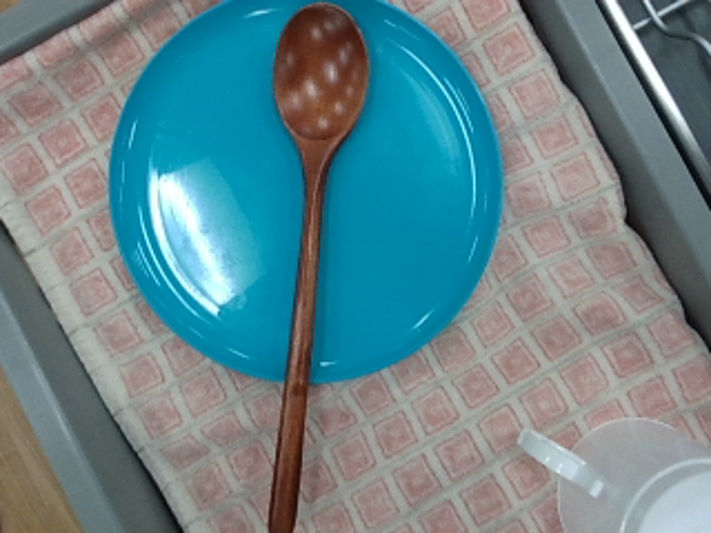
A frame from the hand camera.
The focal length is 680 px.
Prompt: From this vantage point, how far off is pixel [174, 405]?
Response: 31.6 cm.

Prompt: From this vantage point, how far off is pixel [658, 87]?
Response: 29.2 cm.

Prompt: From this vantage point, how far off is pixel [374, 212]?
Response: 31.2 cm.

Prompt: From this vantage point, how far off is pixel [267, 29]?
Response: 31.0 cm.

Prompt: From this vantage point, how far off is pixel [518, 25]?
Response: 30.4 cm.

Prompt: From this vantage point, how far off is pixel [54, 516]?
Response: 39.6 cm.

